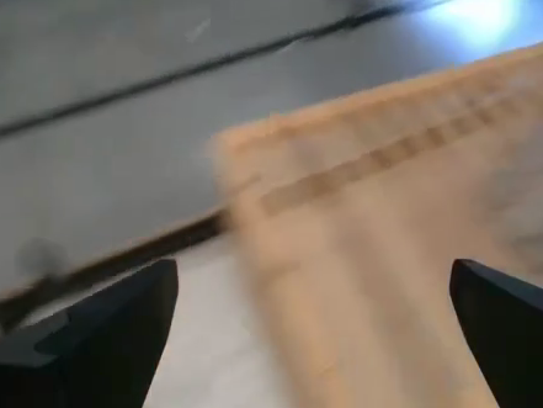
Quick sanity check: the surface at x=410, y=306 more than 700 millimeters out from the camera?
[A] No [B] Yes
[A] No
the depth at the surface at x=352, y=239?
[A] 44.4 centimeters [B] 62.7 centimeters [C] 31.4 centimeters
[C] 31.4 centimeters
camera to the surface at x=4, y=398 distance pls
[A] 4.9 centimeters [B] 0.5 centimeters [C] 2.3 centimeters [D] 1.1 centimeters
[A] 4.9 centimeters
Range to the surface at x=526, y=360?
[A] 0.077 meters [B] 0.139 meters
[A] 0.077 meters
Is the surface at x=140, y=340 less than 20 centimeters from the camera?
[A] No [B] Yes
[B] Yes
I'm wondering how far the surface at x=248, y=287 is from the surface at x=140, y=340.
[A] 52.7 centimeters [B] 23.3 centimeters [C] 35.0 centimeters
[C] 35.0 centimeters
